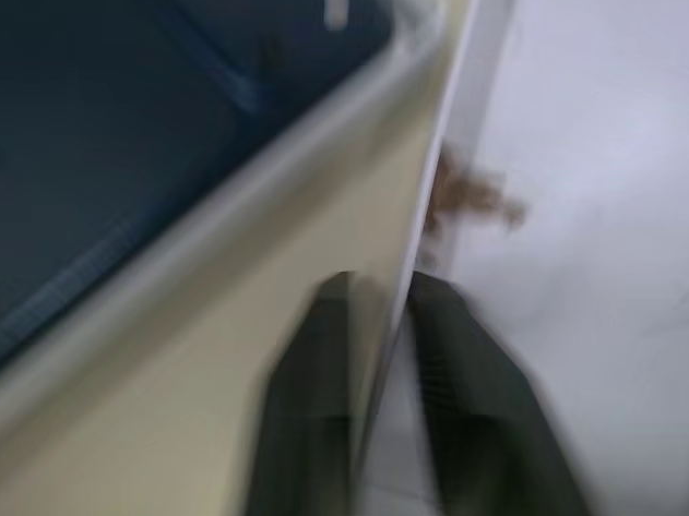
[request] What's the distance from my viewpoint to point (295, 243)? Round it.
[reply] 11 centimetres or so.
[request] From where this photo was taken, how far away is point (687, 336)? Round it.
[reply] Point (687, 336) sits about 10 centimetres away.
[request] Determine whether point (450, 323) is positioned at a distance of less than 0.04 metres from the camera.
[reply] No
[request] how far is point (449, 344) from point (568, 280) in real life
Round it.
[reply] It's about 5 centimetres.
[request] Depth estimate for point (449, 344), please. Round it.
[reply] It's about 7 centimetres away.
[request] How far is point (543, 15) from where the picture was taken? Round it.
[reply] The depth is 12 centimetres.
